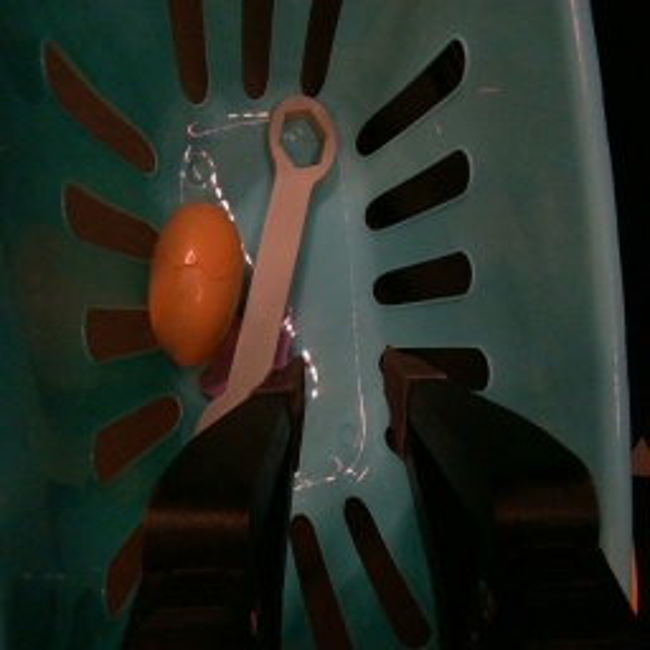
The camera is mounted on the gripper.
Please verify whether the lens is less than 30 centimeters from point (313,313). yes
